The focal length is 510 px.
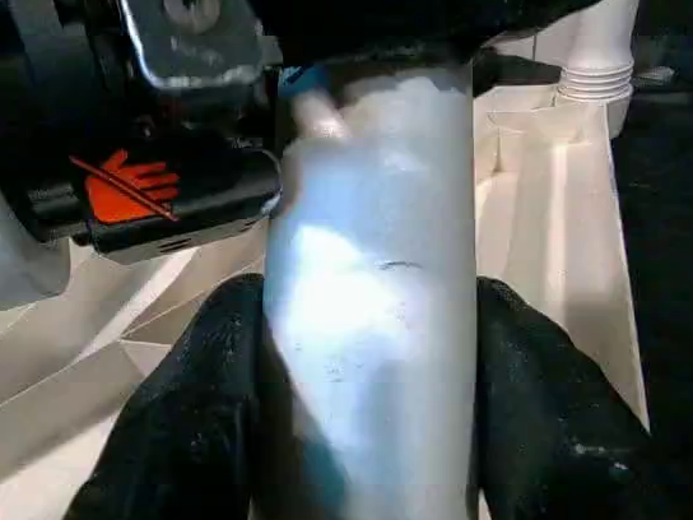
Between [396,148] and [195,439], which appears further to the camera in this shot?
[396,148]

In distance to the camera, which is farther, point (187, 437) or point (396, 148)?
point (396, 148)

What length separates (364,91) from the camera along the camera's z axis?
0.289 ft

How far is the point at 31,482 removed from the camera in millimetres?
218

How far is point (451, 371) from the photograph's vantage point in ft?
0.273

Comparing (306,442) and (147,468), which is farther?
(306,442)

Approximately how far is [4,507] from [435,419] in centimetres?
22.4

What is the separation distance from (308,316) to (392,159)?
0.101 feet

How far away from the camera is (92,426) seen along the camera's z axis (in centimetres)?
23.6

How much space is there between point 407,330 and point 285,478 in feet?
0.102

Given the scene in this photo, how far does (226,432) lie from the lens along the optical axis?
66mm

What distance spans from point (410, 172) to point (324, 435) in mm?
46

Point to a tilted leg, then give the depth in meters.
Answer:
(368, 298), 0.083 meters

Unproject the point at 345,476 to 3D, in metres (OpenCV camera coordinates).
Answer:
(0.000, 0.034, 0.078)

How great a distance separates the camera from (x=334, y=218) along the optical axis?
0.087 m

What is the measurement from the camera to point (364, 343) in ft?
0.266

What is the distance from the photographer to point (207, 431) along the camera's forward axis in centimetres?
6.4

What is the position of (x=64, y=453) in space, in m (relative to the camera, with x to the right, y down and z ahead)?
(-0.133, 0.091, 0.228)
